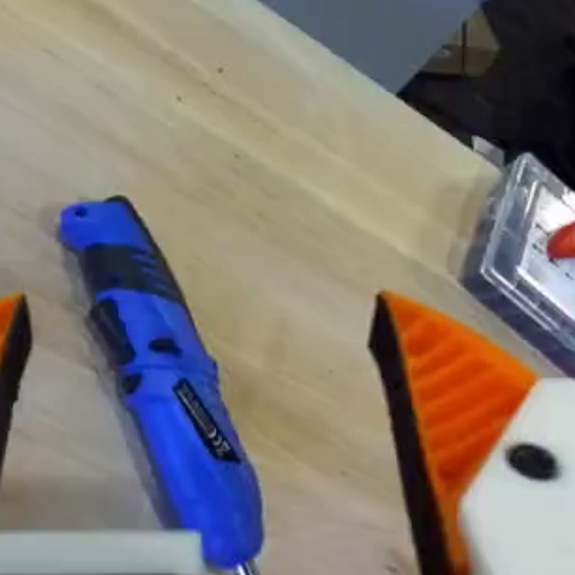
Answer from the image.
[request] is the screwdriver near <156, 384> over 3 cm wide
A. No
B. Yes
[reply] B. Yes
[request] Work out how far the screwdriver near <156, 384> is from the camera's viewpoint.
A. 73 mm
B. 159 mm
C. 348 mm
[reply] C. 348 mm
